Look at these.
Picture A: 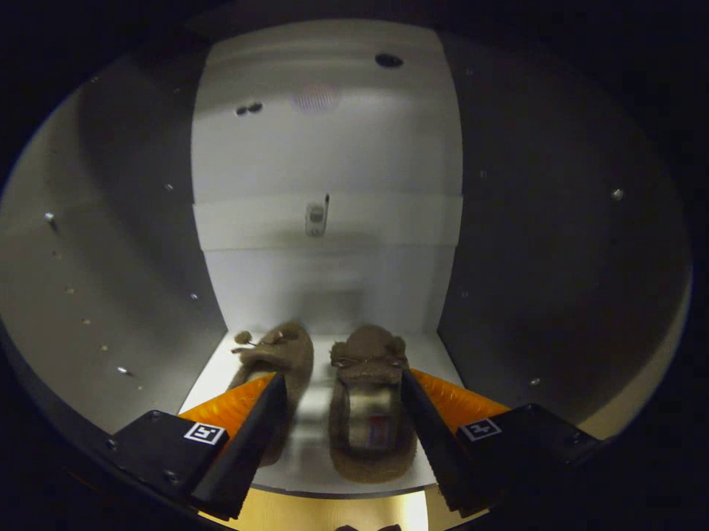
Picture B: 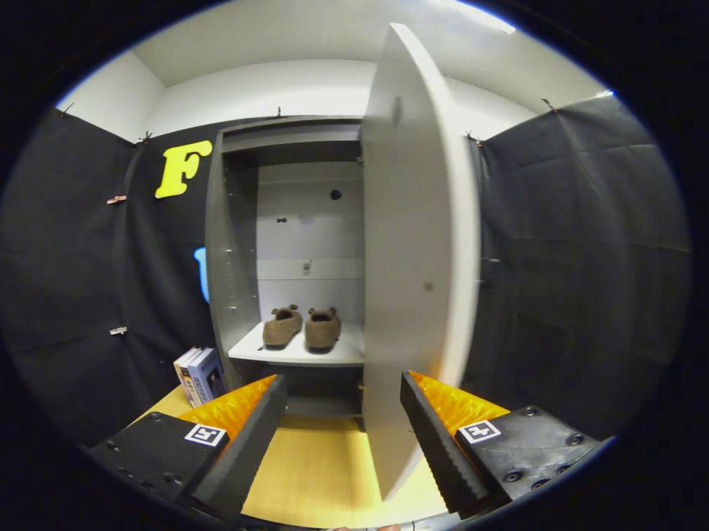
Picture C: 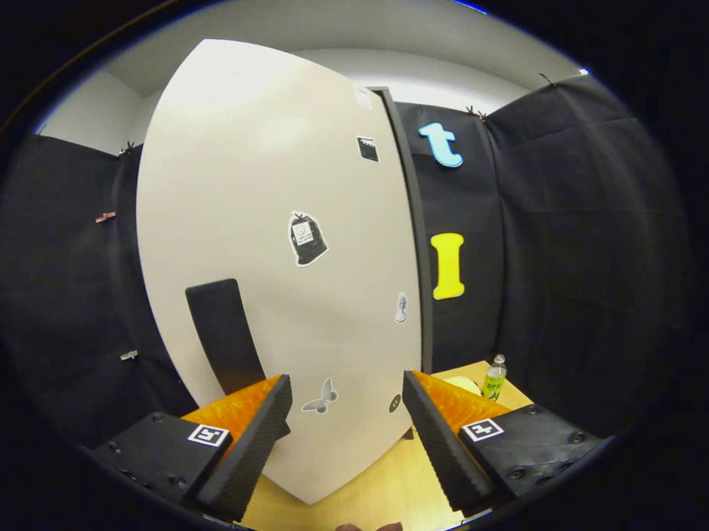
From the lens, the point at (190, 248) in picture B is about 76 cm away.
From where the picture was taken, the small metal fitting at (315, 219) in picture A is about 28 cm away.
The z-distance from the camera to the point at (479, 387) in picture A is 21 cm.
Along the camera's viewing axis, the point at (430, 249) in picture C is 96 cm out.
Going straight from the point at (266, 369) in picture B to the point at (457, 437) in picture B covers 80 cm.
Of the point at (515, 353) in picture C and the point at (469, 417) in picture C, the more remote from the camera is the point at (515, 353) in picture C.
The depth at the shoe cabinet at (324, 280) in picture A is 31 cm.
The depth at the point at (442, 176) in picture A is 26 cm.
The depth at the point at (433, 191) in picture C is 94 cm.
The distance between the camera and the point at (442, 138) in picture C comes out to 92 cm.
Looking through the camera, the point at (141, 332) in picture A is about 16 cm away.
